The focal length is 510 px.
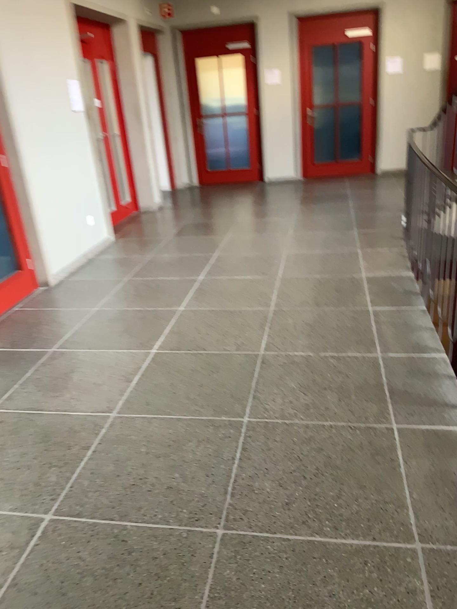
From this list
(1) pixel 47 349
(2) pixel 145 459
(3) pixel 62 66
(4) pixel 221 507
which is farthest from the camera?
(3) pixel 62 66

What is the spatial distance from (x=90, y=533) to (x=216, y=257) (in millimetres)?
3291

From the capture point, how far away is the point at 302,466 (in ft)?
7.02

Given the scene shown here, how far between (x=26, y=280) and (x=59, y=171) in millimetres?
1132

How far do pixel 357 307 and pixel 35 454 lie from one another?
89.7 inches

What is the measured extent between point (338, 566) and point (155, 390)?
1397 millimetres

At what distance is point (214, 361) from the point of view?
3027 mm

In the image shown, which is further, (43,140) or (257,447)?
(43,140)

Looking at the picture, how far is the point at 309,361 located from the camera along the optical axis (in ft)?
9.61

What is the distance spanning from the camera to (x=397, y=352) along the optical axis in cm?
295

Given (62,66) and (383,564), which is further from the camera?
(62,66)

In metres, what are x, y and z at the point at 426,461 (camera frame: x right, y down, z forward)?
(0.82, 0.66, 2.11)

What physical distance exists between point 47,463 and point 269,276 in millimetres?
2521

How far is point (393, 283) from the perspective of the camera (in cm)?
395

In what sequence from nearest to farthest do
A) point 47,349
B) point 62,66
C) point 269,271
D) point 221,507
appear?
point 221,507
point 47,349
point 269,271
point 62,66

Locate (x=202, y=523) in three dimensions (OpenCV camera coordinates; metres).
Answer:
(-0.10, 0.82, 1.90)

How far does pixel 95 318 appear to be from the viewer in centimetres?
376

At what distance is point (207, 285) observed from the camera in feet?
13.8

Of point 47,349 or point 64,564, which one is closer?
point 64,564

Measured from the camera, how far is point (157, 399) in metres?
2.70

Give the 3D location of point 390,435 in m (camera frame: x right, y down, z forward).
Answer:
(0.72, 0.59, 2.28)

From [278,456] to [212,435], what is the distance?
1.14ft

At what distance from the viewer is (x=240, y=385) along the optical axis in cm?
277
